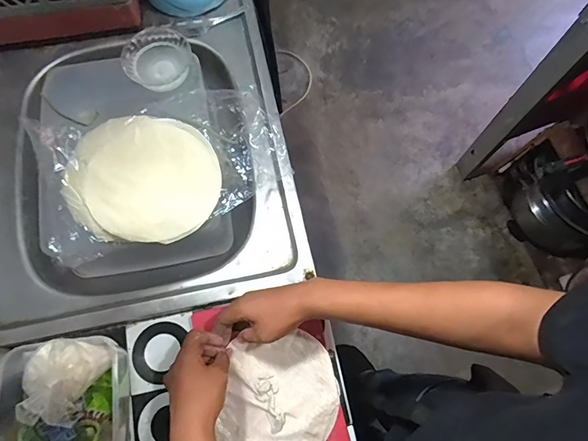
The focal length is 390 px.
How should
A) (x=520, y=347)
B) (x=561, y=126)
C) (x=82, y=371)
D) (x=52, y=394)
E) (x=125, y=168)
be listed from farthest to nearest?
1. (x=561, y=126)
2. (x=125, y=168)
3. (x=82, y=371)
4. (x=52, y=394)
5. (x=520, y=347)

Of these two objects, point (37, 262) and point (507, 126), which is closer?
point (37, 262)

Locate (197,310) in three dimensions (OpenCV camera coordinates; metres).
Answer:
(-0.145, 0.134, 0.582)

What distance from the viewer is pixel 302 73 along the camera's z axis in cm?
172.1

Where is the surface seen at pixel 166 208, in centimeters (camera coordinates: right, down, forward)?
(-18.8, -1.7, 57.2)

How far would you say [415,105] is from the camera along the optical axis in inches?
66.88

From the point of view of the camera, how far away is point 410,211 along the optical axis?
152.4 cm

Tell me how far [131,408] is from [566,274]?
5.099ft

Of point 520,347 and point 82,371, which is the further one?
point 82,371

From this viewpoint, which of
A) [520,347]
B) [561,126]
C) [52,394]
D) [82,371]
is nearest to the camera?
[520,347]

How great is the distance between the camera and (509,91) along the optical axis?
1.738 meters

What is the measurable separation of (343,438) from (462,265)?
1.098 m

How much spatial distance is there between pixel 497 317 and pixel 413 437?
0.564 ft

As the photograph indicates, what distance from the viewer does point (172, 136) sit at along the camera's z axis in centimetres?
61.0

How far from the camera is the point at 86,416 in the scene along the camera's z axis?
1.612 feet

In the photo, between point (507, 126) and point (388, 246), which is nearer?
point (507, 126)

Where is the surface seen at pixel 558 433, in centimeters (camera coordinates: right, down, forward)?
(17.4, 14.0, 25.5)

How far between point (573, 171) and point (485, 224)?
0.393m

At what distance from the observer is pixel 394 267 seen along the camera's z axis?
1.453 m

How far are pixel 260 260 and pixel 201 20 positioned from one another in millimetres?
485

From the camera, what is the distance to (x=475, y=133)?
167.3cm

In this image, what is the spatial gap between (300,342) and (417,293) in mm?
222

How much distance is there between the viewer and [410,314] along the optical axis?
1.340 ft
